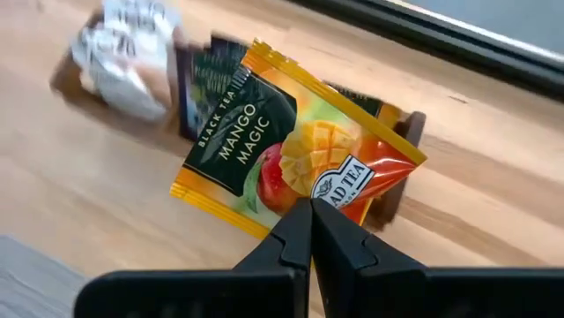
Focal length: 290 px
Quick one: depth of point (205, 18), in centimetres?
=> Point (205, 18) sits about 28.1 centimetres away.
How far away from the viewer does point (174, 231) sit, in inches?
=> It's about 8.8 inches away.
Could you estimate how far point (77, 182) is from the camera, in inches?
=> Its depth is about 9.5 inches.
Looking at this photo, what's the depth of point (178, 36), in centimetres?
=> 18.9 centimetres or so.
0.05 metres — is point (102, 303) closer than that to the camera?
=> Yes
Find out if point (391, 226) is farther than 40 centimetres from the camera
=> No
